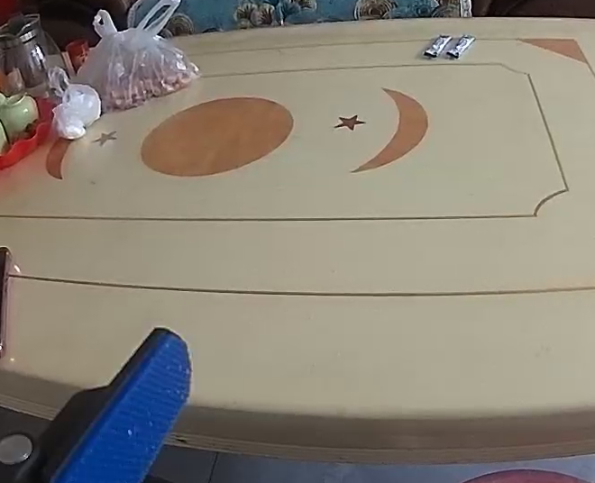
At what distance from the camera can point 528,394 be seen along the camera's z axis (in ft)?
1.20

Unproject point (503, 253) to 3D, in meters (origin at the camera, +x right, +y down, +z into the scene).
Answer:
(0.184, 0.013, 0.474)

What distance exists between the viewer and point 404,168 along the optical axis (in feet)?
1.95

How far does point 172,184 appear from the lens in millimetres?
649

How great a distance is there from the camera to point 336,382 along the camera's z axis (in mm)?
411

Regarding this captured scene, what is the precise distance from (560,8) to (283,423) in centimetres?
123.6

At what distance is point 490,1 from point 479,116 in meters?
0.77

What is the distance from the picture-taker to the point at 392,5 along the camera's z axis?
1.26 m

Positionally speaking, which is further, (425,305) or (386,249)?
(386,249)

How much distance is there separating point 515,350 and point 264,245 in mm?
257

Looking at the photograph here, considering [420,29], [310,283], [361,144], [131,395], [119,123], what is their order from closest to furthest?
[131,395], [310,283], [361,144], [119,123], [420,29]

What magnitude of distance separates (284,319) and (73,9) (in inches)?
58.25

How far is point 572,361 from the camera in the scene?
376 mm

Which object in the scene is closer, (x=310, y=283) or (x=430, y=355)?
(x=430, y=355)

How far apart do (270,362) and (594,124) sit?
1.567ft

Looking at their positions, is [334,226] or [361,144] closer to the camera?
[334,226]

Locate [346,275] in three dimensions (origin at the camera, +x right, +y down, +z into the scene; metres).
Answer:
(0.043, 0.030, 0.491)

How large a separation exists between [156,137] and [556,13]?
1.03 m

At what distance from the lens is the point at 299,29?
97.4 cm

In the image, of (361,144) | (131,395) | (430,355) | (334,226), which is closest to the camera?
(131,395)

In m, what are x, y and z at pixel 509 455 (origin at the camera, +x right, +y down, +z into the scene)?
(0.155, 0.170, 0.384)

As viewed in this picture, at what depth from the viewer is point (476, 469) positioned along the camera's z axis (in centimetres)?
77.9

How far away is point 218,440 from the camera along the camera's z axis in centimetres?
42.8
